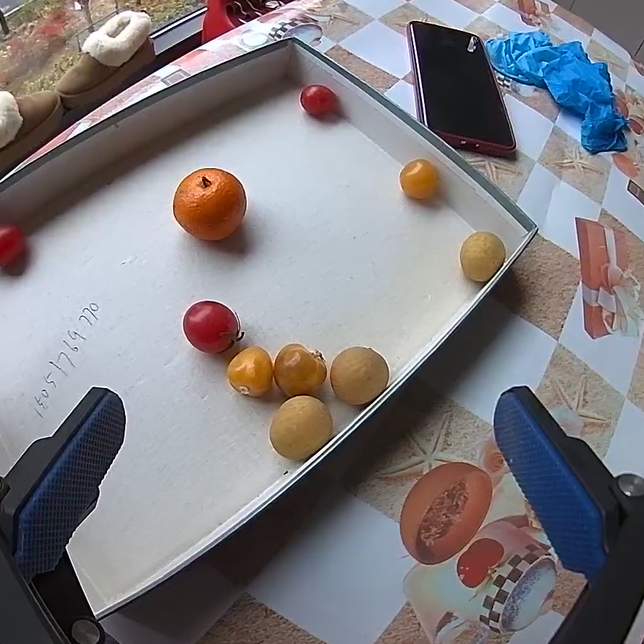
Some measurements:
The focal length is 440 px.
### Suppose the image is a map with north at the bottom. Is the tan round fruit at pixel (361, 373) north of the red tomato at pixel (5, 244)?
yes

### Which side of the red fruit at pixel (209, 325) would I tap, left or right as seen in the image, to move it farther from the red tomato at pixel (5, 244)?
left

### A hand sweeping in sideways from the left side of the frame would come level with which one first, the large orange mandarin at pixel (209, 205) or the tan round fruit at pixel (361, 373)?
the large orange mandarin

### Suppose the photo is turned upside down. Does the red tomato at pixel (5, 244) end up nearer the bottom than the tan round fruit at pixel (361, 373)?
yes

